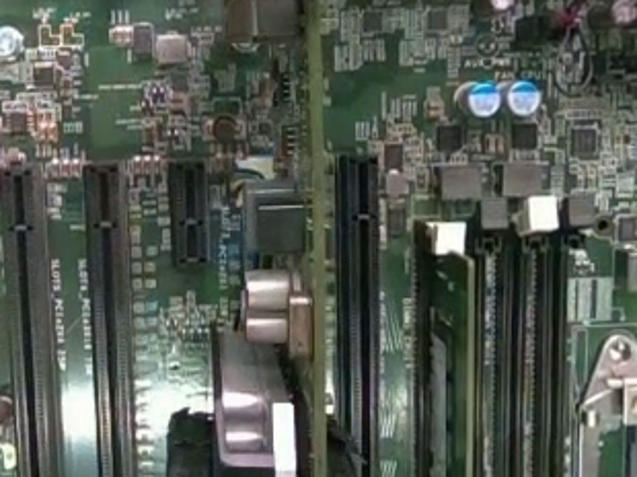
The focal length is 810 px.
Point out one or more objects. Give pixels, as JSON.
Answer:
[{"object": "gpu", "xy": [274, 299]}]

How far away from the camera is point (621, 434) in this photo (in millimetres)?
222

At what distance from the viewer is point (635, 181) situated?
21.2cm

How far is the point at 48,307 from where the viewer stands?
196 millimetres

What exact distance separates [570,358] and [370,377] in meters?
0.05

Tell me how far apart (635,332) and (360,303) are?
0.07 m

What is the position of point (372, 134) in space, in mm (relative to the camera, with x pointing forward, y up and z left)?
(201, 26, -13)

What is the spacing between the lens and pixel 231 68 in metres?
0.19

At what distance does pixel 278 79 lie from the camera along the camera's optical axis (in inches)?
7.72

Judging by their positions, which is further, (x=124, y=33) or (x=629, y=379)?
(x=629, y=379)

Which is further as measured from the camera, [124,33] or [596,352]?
[596,352]

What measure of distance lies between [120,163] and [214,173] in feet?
0.08

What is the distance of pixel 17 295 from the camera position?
194mm

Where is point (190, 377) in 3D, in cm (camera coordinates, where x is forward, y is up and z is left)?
(20.5, -3.5, 3.3)

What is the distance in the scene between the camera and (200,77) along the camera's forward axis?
193mm

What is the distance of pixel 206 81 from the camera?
19.4cm

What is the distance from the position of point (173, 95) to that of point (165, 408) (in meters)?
0.08
